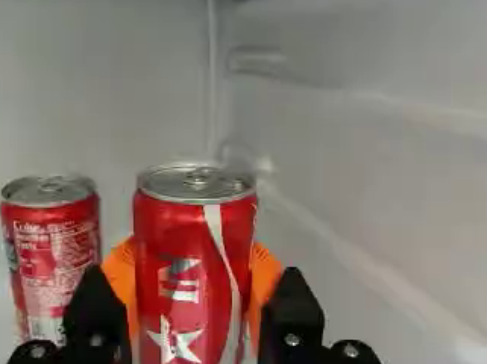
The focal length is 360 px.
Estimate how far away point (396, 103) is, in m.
0.171
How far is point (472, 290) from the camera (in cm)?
14.5
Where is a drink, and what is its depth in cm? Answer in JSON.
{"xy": [50, 213], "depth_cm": 20.1}
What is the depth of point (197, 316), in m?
0.156
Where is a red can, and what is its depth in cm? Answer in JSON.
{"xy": [211, 232], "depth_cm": 14.3}
